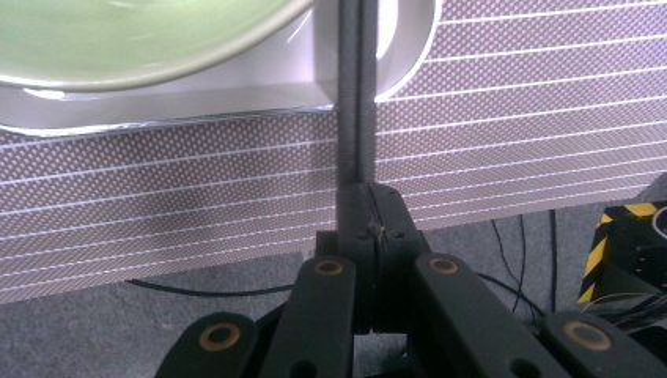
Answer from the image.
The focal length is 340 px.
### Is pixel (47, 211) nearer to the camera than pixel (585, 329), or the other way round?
Pixel (585, 329)

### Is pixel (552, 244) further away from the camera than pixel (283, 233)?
Yes

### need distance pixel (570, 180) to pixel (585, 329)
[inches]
Around 6.1 inches

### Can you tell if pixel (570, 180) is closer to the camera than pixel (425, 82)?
No

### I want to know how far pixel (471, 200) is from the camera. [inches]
Around 7.1 inches

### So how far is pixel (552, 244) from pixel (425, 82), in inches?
Around 44.3 inches

